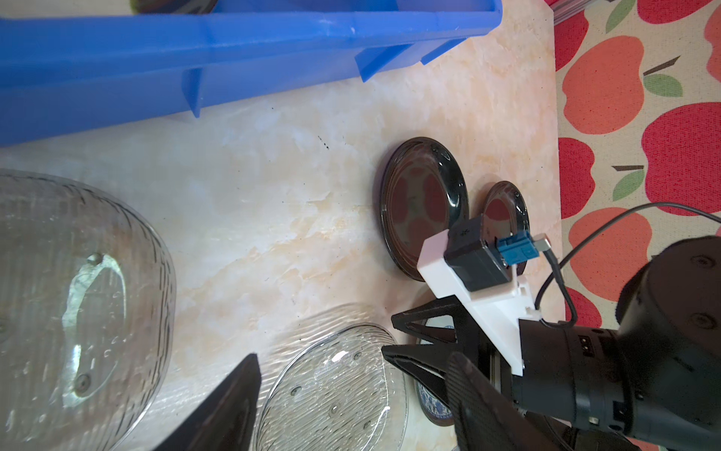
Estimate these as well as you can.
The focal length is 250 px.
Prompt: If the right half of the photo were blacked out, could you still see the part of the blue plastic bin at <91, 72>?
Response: Yes

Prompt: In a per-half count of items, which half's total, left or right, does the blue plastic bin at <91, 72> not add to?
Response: Right

